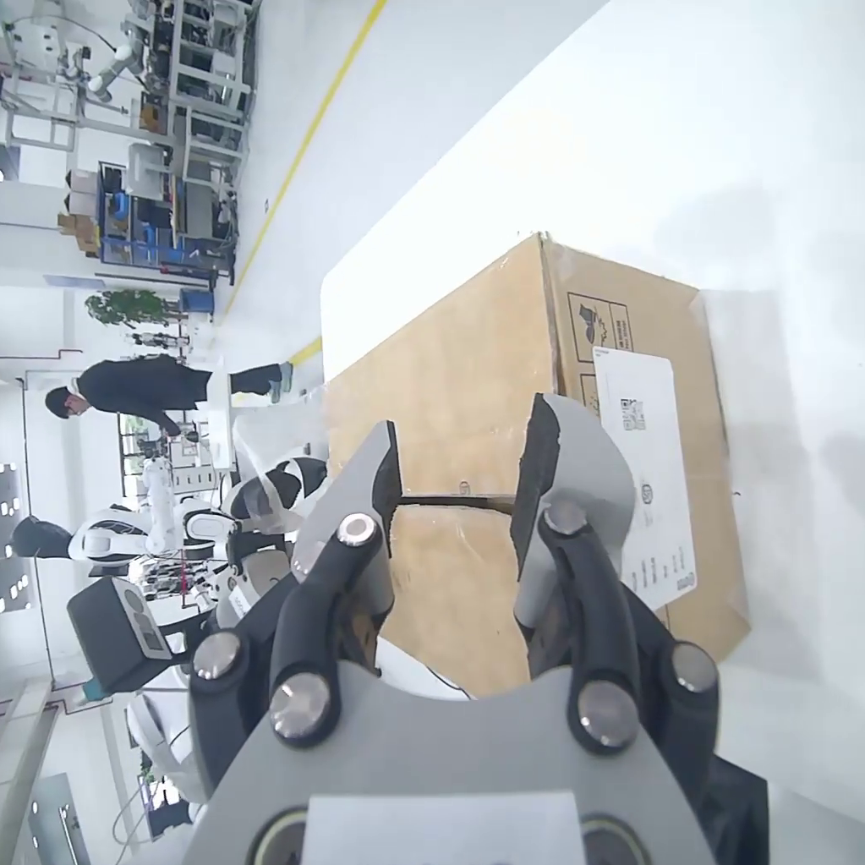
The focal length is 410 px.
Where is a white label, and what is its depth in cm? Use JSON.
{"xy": [637, 407], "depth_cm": 19.9}
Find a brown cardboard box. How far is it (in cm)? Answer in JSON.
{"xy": [457, 380], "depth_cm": 23.0}
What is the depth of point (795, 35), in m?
0.207
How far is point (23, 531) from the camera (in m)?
1.609
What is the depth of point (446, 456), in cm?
24.3
